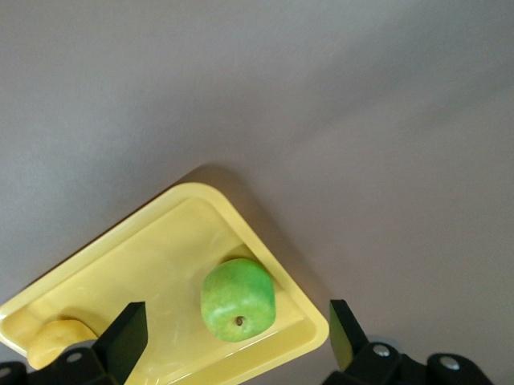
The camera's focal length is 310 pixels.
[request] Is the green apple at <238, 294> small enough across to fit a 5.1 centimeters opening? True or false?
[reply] false
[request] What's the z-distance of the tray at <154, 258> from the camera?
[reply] It's 35 centimeters away.
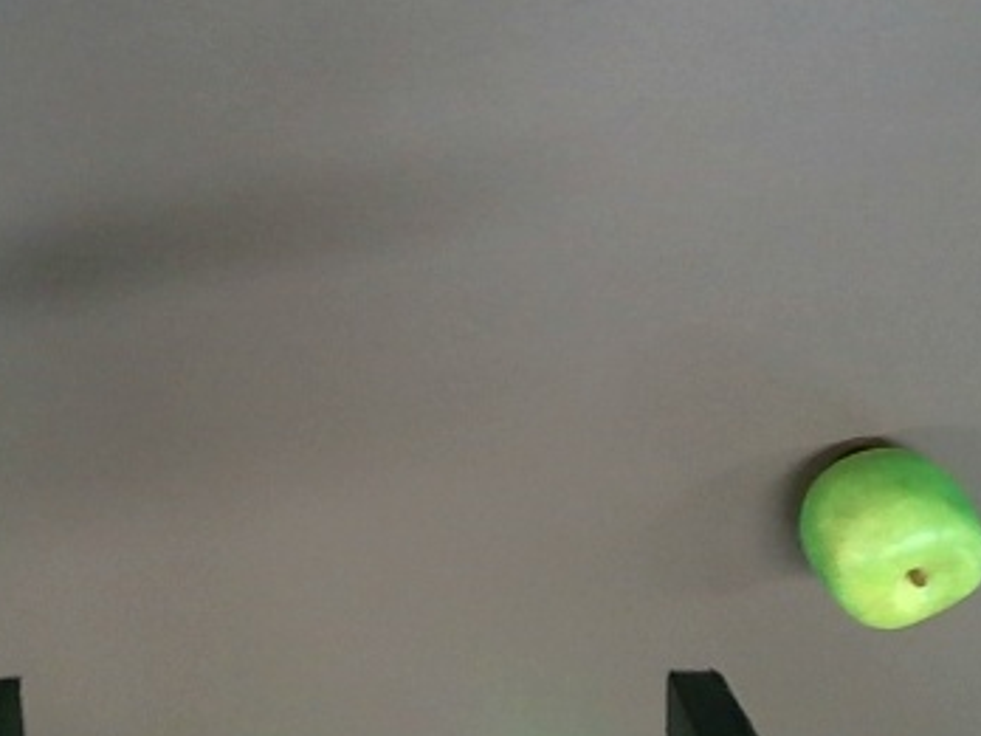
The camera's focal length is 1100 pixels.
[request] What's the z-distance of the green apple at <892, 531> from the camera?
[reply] It's 49 centimeters away.
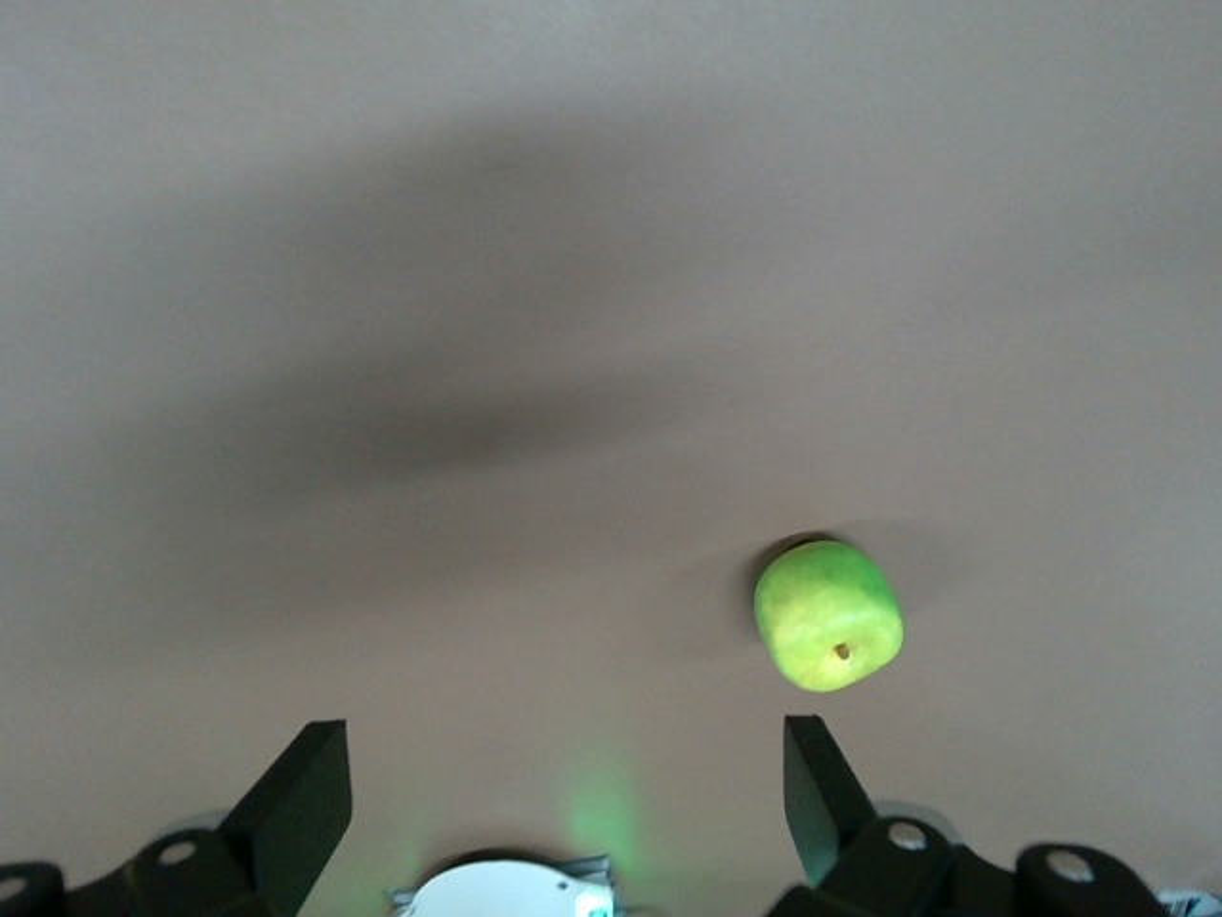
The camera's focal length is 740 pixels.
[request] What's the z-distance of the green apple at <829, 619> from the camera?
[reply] It's 39 centimeters away.
